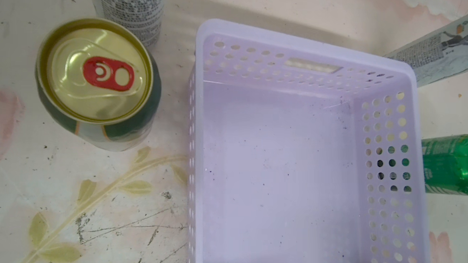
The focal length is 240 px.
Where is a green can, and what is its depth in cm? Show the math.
Pixel: (461, 160)
Opposite edges: (461, 135), (465, 194)
Apparent span = √((465 - 461)² + (194 - 135)²) = 59 px
True span ≈ 6.2 cm
Distance from the camera = focal length × true span / apparent span = 240 × 6.2 / 59 = 25.2 cm
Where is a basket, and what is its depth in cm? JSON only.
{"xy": [306, 180], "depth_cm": 30.6}
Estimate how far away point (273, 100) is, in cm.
29.9
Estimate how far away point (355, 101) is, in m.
0.341
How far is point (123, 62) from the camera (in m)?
0.133
